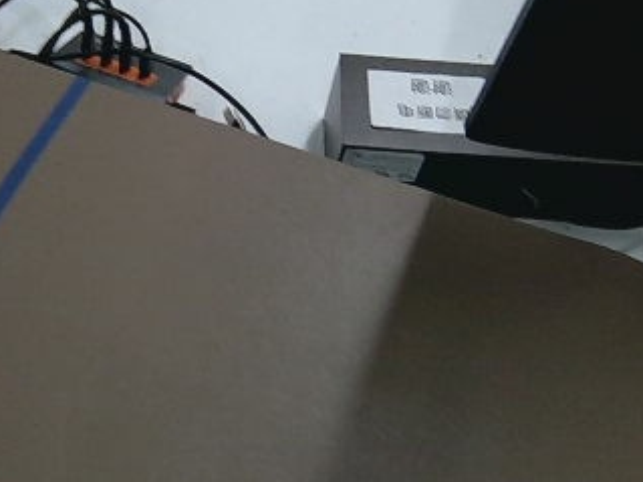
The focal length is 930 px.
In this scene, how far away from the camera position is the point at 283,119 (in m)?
0.60

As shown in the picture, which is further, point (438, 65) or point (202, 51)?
point (202, 51)

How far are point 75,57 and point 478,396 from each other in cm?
32.4

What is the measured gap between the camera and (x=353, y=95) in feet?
1.78

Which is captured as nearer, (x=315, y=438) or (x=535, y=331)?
(x=315, y=438)

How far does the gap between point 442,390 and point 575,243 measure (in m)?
0.12

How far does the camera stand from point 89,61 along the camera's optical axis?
58.4 cm

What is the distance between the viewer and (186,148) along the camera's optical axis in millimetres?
531

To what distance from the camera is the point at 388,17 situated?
0.67 metres

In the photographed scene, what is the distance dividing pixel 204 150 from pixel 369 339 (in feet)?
0.48

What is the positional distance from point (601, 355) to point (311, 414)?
0.15 metres

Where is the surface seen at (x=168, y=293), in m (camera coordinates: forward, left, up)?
(0.476, 0.078, -0.027)

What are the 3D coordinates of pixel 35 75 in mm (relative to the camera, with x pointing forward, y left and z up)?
(552, 175, 101)

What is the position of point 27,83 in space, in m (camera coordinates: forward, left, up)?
(0.548, 0.178, 0.095)

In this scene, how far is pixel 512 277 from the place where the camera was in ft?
1.64

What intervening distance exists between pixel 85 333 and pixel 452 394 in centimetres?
18.1

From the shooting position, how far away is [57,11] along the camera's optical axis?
633 millimetres

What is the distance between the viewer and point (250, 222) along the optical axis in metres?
0.50

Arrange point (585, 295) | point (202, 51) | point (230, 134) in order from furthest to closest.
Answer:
point (202, 51) → point (230, 134) → point (585, 295)

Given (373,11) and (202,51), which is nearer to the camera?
(202,51)

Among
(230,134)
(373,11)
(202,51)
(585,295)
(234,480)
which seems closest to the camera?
(234,480)

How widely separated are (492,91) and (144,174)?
0.647ft

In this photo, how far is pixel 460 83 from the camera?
1.828 ft
